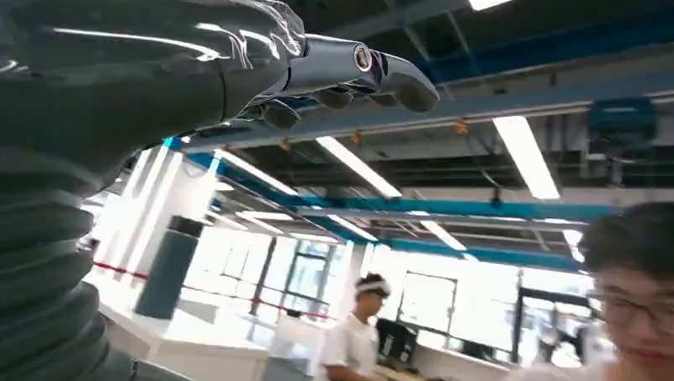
What's nearer the camera in this picture, the spot at pixel [173, 248] or the spot at pixel [231, 363]? Answer in a sentence.

Out of the spot at pixel [173, 248] and the spot at pixel [231, 363], closest to the camera is the spot at pixel [231, 363].

how far away is the spot at pixel [173, 248] from the spot at pixel [161, 352]
I need it in mm. Answer in a sentence.

Going straight from the spot at pixel [161, 352] to the spot at pixel [173, 248] covers 231 mm.

Camera-to-spot at pixel [161, 352] range? I need it in mm. Tell me briefly.

The spot at pixel [161, 352] sits 493 mm from the camera.

Say the depth of the spot at pixel [226, 362]. I need it in mm. Answer in a sentence.

From the lens, the spot at pixel [226, 362] is about 562 mm away.

how far away is the spot at pixel [185, 357] from the spot at pixel [231, 363]
I need it in mm. Answer in a sentence.

The direct distance between the spot at pixel [231, 363] and the spot at pixel [185, 357] works out to 80 mm.

What's the z-distance of the spot at pixel [185, 357] from the camera? I need it in mm. Answer in a sentence.

From the lens, the spot at pixel [185, 357] is about 516 mm away.

